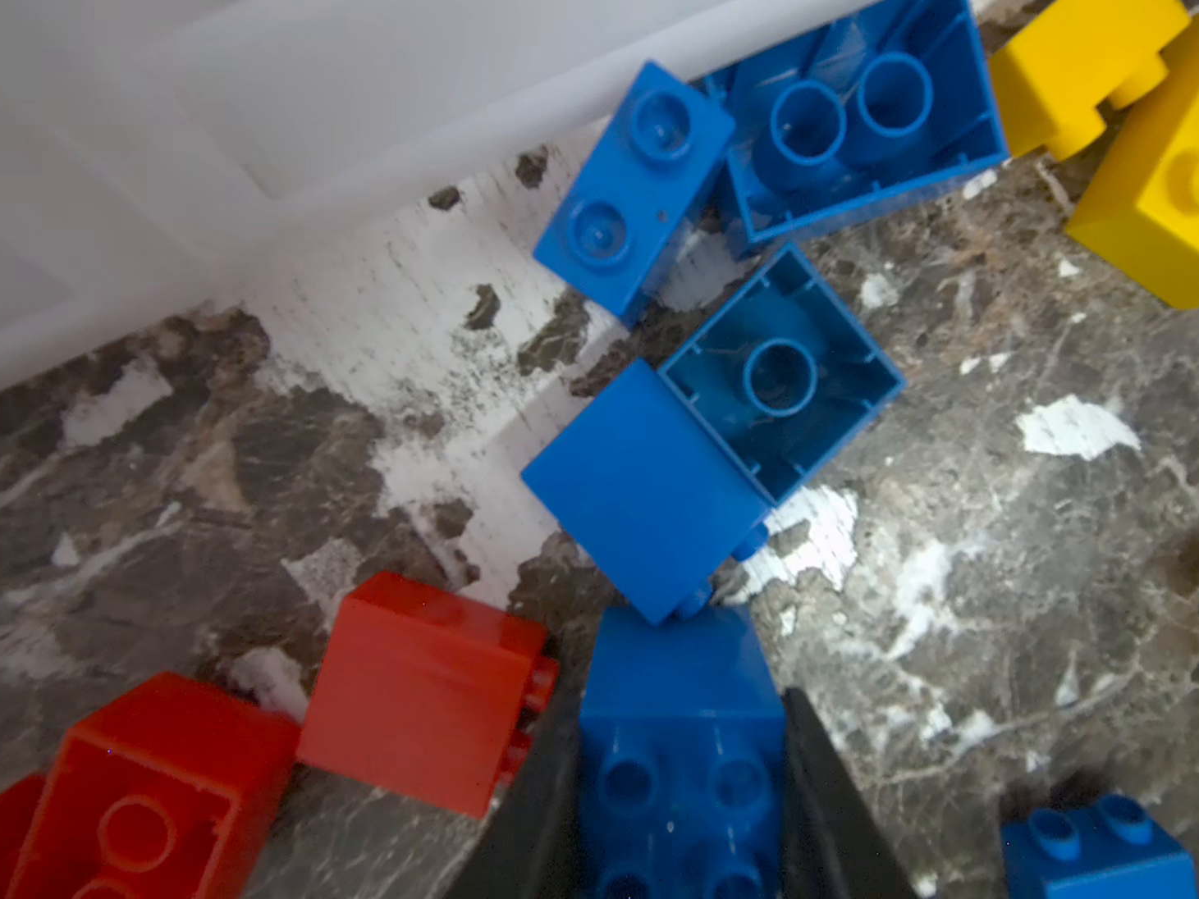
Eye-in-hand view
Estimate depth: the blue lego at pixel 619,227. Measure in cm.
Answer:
Roughly 7.9 cm from the viewpoint.
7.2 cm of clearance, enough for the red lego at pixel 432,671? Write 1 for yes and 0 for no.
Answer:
1
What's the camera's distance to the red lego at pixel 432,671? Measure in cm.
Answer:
The red lego at pixel 432,671 sits about 10.6 cm away.
